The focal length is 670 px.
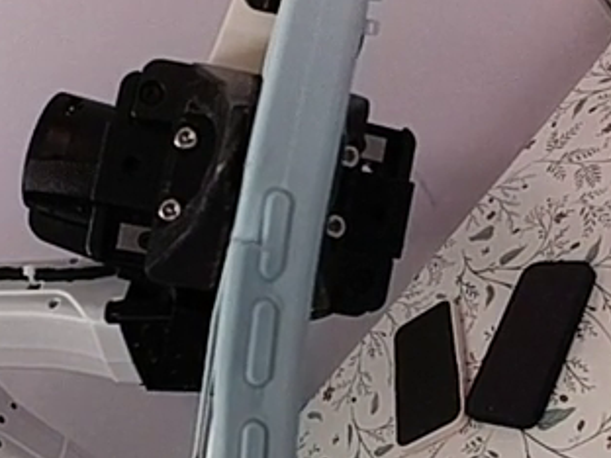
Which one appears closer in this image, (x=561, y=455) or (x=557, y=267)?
(x=561, y=455)

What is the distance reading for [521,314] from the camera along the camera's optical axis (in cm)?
53.3

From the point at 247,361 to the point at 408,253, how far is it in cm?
70.3

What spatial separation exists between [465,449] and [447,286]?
0.647 feet

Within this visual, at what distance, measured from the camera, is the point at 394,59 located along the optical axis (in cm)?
72.0

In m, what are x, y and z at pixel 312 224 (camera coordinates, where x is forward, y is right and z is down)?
(0.089, 0.001, -0.001)

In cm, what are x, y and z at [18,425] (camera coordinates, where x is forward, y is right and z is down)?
(45.0, -21.5, 14.0)

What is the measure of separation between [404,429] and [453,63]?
0.417 m

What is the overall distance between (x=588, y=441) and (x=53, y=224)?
365mm

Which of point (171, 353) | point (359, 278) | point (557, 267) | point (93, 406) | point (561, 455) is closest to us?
point (359, 278)

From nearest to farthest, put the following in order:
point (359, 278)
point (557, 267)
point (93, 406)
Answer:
point (359, 278) → point (557, 267) → point (93, 406)

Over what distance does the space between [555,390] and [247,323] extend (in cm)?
44.2

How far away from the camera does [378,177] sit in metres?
0.213

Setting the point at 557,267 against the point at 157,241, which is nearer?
the point at 157,241

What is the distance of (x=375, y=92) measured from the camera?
2.370ft

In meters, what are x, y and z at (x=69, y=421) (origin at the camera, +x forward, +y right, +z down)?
(0.706, -0.271, 0.213)

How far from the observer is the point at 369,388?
2.135 ft

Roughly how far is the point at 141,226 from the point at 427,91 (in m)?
0.580

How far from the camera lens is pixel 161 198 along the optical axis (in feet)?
0.644

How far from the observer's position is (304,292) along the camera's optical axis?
0.291 feet

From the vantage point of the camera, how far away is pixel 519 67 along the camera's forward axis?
764 mm

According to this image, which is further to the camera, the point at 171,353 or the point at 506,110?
the point at 506,110

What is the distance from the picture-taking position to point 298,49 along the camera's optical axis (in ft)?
0.295
